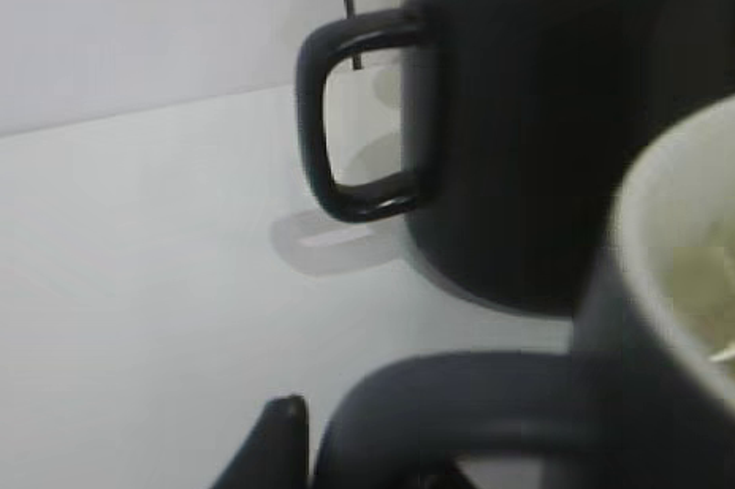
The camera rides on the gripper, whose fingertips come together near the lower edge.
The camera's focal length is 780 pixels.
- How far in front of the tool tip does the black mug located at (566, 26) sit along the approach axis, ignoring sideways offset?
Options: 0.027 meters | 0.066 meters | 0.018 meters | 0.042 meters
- 0.066 meters
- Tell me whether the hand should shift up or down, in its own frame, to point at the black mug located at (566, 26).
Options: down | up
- up
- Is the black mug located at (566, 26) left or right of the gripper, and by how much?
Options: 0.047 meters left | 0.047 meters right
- 0.047 meters right
